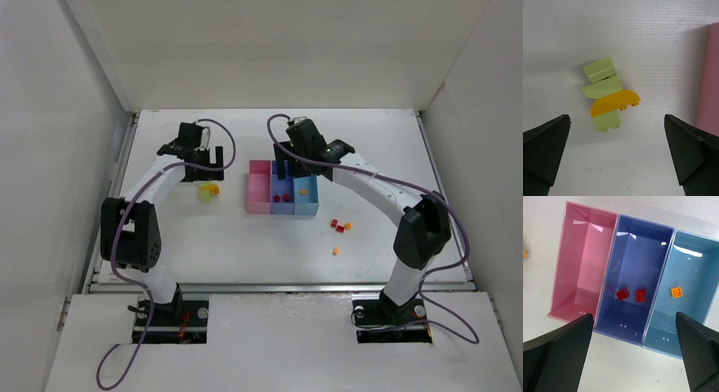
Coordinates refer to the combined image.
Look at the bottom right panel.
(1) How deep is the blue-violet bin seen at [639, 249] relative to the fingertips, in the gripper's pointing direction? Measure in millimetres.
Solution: 156 millimetres
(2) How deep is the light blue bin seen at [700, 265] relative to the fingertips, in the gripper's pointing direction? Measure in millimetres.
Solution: 129 millimetres
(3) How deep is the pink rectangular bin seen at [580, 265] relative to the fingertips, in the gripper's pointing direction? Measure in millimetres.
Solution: 147 millimetres
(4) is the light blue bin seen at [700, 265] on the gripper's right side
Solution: yep
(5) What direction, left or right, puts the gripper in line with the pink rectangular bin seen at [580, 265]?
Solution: left
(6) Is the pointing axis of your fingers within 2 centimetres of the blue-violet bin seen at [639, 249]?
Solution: nope
